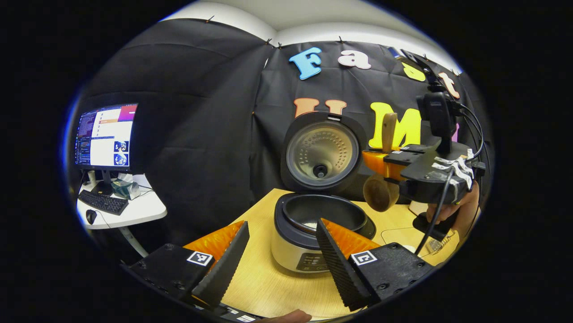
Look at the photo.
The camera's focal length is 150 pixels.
[request] Check which of pixel column 215, row 245 and pixel column 267, row 246 is farther from the camera.
[reply] pixel column 267, row 246
[request] What is the distance between the camera and pixel column 301, row 96? (in cm) Leave out the unit.
[reply] 77.0
[request] Is pixel column 266, row 255 less than 60 cm out from the lens? Yes or no?
[reply] yes
